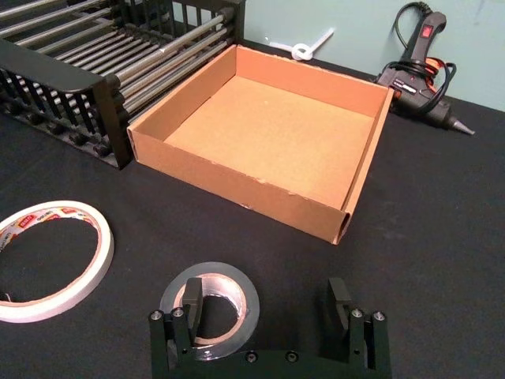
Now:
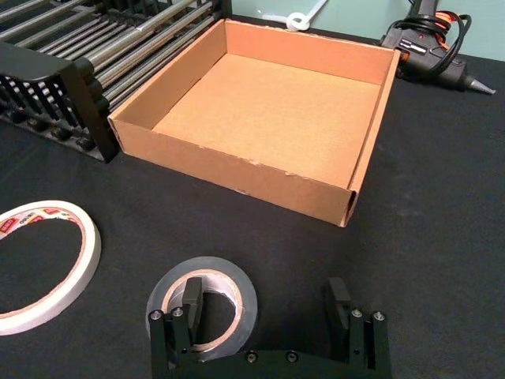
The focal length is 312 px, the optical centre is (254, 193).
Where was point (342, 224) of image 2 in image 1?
[334, 242]
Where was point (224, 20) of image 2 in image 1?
[236, 46]
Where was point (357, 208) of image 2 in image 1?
[349, 228]
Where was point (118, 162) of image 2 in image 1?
[131, 169]
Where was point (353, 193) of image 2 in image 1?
[347, 214]
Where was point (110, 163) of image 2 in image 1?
[123, 170]
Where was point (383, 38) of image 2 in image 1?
[379, 76]
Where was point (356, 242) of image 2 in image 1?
[346, 258]
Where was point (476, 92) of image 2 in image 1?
[458, 132]
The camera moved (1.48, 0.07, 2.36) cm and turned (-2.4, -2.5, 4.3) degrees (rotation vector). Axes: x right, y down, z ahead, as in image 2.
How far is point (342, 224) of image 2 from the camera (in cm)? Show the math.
In image 1: (334, 242)
Lens distortion: small
Corrected for the turn = (334, 242) rotated by (2.4, 2.5, -4.3) degrees = (351, 223)
Parallax in x = 351 - 342 = 9 px, too small to triangulate
Estimated depth ≈ 22.3 cm
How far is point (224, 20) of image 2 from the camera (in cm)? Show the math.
In image 1: (236, 46)
Lens distortion: small
Corrected for the turn = (236, 46) rotated by (2.4, 2.5, -4.3) degrees = (238, 31)
Parallax in x = 238 - 224 = 14 px
Pixels from centre = 238 - 254 = -16 px
Depth = (focal length · move right - pixels from centre · move ahead) / parallax = (312 · 1.48 - (-16) · 2.36) / 14 = (461.76 - (-37.76)) / 14 = 499.52 / 14 = 35.7 cm
